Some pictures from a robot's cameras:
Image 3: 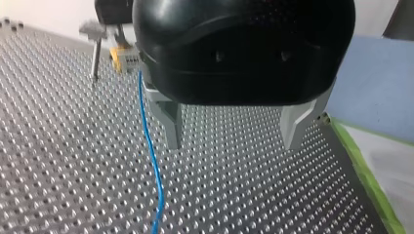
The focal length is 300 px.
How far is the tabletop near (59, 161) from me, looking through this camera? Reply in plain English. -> 0.386 metres from the camera.
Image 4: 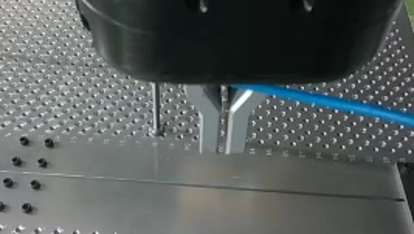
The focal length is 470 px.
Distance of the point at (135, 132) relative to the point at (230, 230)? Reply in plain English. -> It comes to 0.173 metres.
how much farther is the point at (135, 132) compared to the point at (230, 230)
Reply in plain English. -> About 0.082 metres further away.
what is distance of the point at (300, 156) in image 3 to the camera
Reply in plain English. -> About 0.587 metres from the camera.
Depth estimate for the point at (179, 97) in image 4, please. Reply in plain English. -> Its depth is about 0.635 metres.
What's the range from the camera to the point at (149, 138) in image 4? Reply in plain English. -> Its depth is about 0.583 metres.
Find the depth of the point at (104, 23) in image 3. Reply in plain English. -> It's roughly 0.288 metres from the lens.
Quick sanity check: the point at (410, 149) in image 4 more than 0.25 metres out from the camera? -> yes
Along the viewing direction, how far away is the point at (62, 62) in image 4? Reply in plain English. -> Approximately 0.664 metres.
